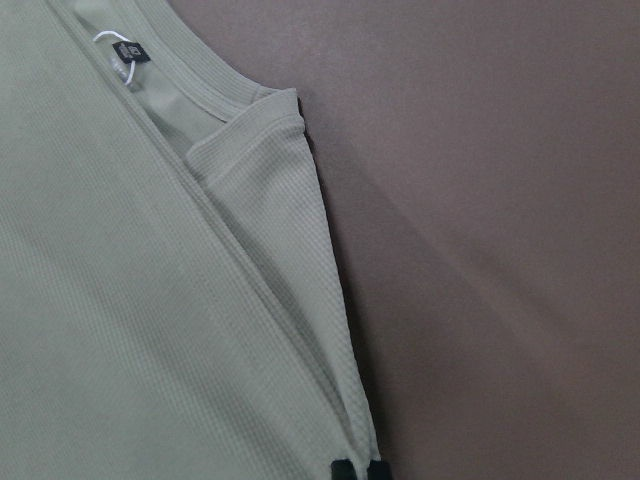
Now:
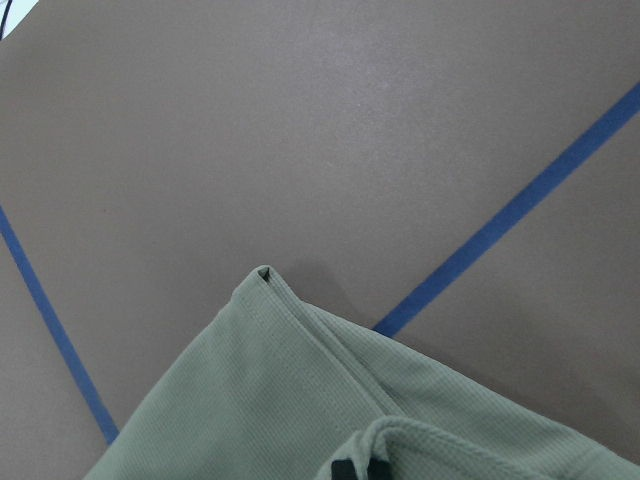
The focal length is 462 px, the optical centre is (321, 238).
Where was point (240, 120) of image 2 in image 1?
out of view
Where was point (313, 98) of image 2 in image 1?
out of view
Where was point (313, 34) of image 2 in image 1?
out of view
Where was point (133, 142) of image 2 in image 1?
out of view
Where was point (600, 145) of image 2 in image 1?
out of view
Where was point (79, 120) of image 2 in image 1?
out of view
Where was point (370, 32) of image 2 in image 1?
out of view
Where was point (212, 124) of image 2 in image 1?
out of view
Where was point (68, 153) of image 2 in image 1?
out of view
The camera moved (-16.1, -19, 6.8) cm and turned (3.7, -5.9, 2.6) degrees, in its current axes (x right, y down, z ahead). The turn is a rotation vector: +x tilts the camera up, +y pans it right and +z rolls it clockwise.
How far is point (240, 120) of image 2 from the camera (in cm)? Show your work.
Same point in image 1: out of view, so can't triangulate
Depth by eye ≈ 29.4 cm
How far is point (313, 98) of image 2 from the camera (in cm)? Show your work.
Same point in image 1: out of view, so can't triangulate
Depth by eye ≈ 28.1 cm
